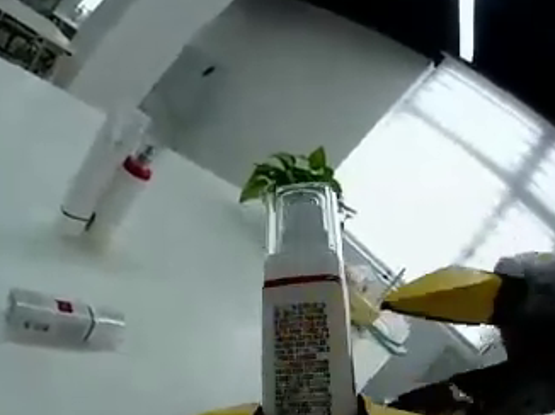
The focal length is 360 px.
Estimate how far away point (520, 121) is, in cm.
242.7
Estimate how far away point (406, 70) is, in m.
2.737
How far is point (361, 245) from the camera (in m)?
2.654
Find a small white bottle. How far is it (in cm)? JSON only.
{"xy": [310, 398], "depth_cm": 9.8}
